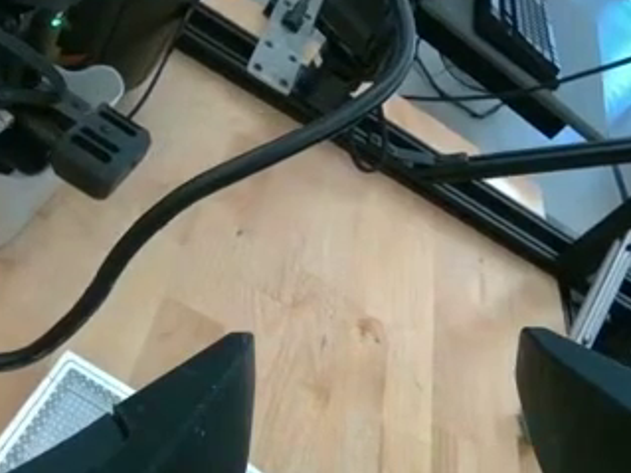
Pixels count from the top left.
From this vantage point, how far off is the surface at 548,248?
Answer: I'd say 30.4in.
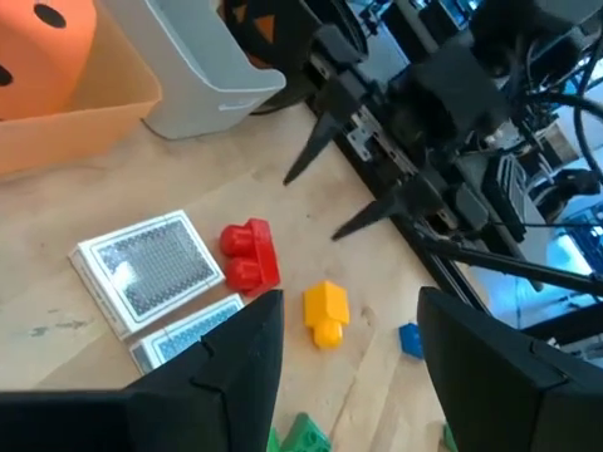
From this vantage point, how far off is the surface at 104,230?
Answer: I'd say 11.5in.
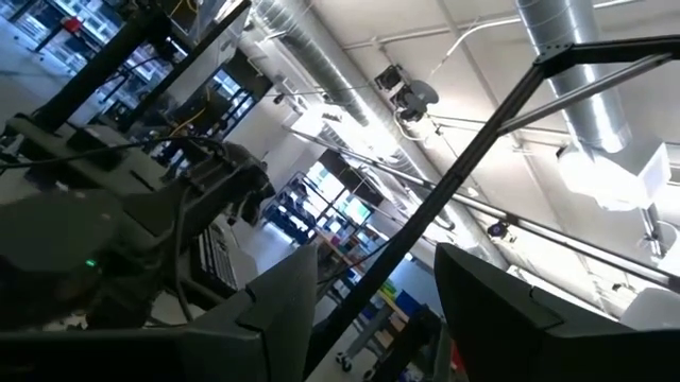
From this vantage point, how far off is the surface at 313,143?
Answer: I'd say 213.4in.
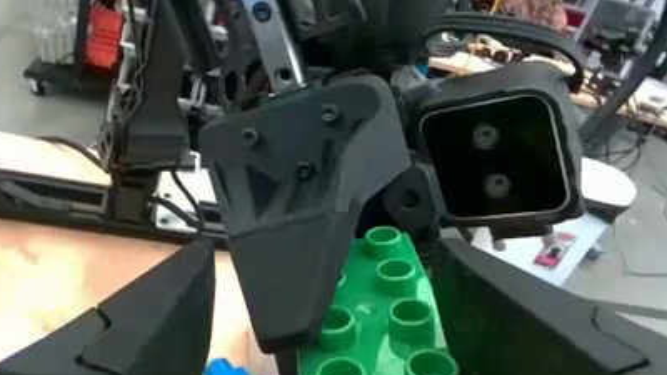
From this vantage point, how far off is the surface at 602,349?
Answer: I'd say 2.6in.
